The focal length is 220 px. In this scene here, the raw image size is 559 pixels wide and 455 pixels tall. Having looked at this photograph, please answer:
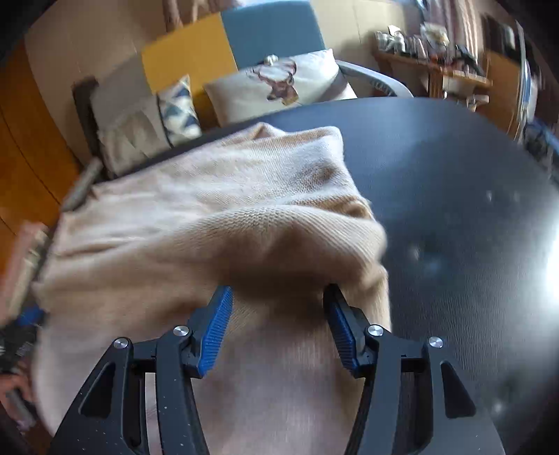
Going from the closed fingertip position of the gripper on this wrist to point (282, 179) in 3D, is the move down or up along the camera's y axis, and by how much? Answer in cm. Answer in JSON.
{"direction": "up", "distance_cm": 8.2}

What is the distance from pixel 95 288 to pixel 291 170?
201mm

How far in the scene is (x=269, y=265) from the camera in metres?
0.122

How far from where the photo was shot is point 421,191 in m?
0.169

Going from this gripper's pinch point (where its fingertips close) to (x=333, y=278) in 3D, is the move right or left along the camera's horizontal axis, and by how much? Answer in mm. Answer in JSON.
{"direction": "right", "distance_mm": 29}

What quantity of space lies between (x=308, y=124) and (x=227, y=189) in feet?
0.622

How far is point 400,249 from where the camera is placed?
5.58 inches

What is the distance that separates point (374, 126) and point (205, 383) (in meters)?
0.345

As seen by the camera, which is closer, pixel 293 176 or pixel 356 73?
pixel 293 176

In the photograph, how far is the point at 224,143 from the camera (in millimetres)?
249

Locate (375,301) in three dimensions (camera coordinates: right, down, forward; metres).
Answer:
(0.054, 0.037, 0.104)

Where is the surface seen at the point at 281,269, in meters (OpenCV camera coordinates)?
(0.003, 0.021, 0.123)

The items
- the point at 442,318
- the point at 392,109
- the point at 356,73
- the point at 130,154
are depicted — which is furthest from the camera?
the point at 130,154

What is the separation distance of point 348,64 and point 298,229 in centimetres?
83.6

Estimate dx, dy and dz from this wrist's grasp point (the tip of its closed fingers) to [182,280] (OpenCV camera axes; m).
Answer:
(-0.063, -0.005, 0.001)

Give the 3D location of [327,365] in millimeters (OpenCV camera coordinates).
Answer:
(29, 75, 103)

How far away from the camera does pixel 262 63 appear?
642 millimetres

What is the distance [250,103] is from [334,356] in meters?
0.729

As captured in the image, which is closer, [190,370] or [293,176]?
[190,370]

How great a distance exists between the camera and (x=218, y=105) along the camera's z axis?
2.131 feet

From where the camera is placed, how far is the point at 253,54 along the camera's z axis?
63.7 cm

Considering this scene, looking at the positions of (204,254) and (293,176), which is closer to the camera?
(204,254)

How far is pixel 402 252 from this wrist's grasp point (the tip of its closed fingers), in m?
0.096

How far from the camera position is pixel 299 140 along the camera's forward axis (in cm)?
21.3

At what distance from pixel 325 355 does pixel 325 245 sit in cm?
6.4

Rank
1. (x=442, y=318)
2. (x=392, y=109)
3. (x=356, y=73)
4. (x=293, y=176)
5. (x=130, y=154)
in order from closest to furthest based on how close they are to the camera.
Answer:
(x=442, y=318), (x=293, y=176), (x=392, y=109), (x=356, y=73), (x=130, y=154)

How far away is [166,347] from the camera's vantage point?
0.063 m
